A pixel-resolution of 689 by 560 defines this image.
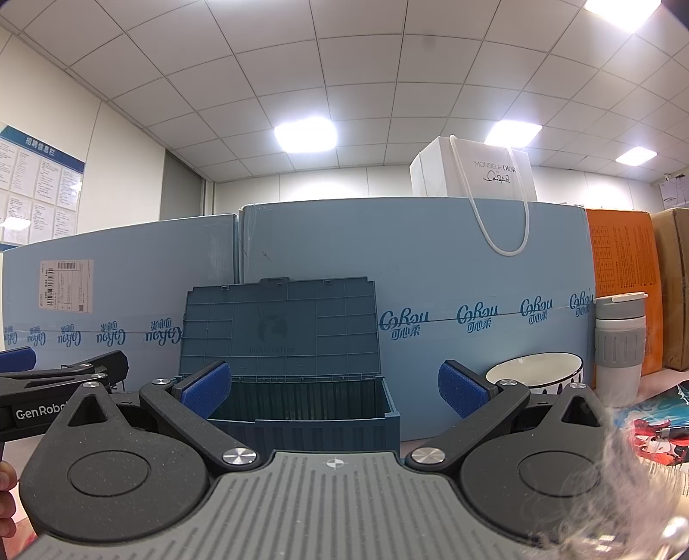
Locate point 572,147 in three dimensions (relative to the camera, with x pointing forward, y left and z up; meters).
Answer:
(2.972, -3.054, 1.780)

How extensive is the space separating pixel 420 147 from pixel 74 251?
12.366 feet

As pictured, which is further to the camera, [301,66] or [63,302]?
[301,66]

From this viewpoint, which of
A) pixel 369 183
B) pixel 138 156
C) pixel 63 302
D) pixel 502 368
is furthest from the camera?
pixel 369 183

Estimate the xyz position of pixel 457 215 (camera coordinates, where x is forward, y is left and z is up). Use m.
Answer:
(0.338, -0.140, 0.080)

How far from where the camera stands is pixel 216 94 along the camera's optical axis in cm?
223.0

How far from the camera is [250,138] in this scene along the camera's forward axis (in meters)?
3.06

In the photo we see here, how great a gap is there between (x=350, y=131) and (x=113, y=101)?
7.750ft

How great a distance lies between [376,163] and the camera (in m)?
3.94

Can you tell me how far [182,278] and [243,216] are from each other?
10.6cm

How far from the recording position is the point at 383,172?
3.96 m

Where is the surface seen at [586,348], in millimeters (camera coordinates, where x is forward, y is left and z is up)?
(330, -343, -83)

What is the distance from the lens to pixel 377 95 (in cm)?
243.9

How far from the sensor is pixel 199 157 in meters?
3.35

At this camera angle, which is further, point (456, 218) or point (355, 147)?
point (355, 147)

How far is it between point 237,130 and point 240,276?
3.12 metres

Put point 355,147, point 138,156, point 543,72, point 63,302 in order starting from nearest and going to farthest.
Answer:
point 63,302, point 543,72, point 138,156, point 355,147

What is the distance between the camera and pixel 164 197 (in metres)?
3.02

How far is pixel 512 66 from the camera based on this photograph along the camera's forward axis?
180.8 cm

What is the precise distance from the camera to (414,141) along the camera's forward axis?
10.910 feet

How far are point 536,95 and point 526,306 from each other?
3.01m

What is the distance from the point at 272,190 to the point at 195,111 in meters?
1.74

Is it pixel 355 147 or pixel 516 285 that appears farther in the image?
pixel 355 147
